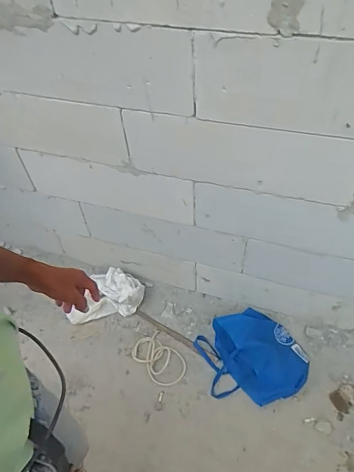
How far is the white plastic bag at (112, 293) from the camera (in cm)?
148.9
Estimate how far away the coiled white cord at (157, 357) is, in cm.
134.9
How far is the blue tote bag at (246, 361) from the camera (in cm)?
128.1
